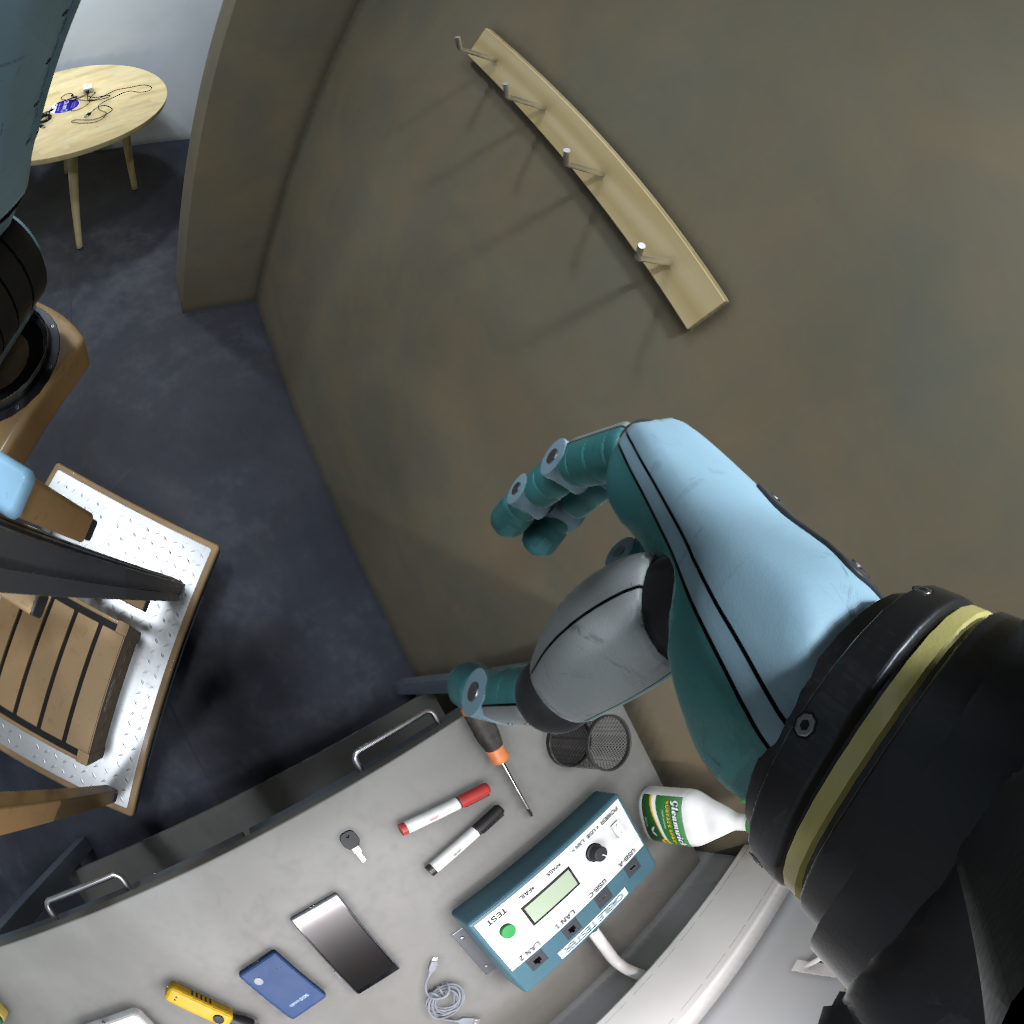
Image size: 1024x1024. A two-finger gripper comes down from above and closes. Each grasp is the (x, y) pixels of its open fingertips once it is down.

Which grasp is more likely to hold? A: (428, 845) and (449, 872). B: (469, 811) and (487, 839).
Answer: B

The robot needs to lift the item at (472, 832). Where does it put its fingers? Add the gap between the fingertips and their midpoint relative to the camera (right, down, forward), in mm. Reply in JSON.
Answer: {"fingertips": [[463, 817], [465, 856]], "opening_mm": 58, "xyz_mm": [-64, 432, 558]}

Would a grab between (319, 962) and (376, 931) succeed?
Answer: Yes

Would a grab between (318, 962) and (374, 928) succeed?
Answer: Yes

